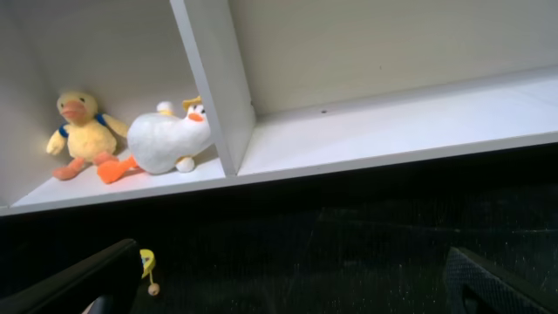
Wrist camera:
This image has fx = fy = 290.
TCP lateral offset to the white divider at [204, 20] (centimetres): left: 8.1
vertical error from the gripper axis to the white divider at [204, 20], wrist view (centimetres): up: 6.4
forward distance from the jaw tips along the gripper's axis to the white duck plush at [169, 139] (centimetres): 23.9
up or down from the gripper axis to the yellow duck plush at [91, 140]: down
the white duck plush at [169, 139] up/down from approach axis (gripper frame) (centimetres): down: 6.3
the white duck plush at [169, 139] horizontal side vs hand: left
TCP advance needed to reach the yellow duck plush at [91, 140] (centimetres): 31.8
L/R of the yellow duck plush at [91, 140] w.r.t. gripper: left
